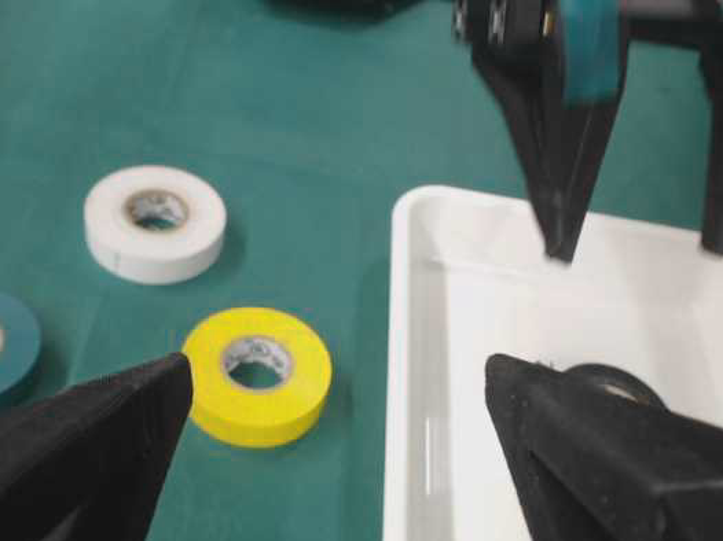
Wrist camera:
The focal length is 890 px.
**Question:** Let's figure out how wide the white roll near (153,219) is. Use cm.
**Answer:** 7.2 centimeters.

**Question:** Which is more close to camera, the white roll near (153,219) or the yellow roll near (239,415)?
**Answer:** The yellow roll.

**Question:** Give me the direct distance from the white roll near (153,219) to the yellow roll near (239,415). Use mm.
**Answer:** 146 millimeters.

